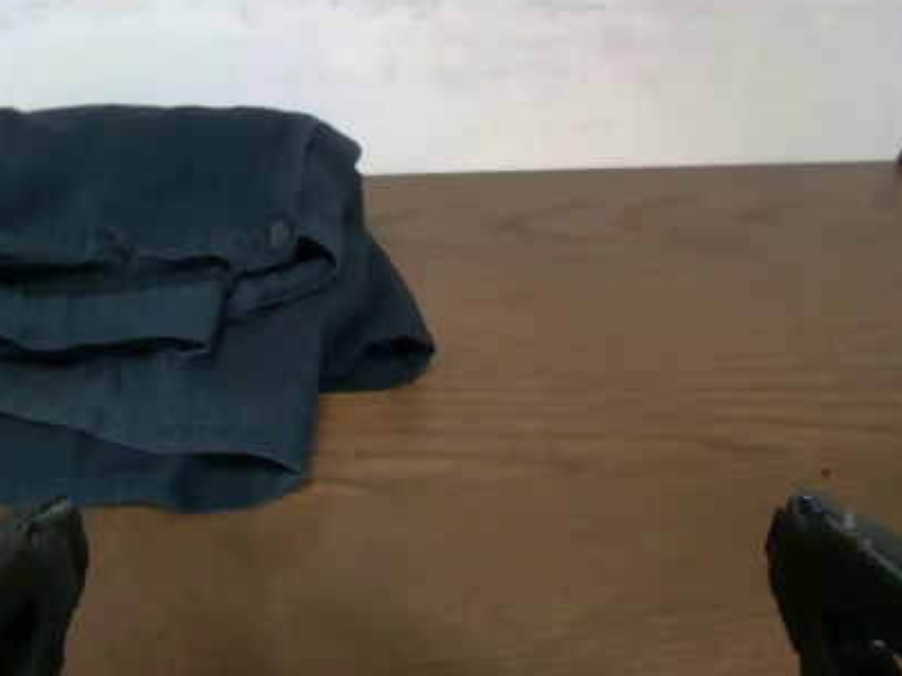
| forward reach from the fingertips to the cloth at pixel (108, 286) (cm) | 25.1 |
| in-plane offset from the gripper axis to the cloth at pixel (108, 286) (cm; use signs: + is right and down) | (-16.2, 9.3) |
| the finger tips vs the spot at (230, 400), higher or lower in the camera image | lower |
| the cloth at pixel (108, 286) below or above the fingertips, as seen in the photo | above |
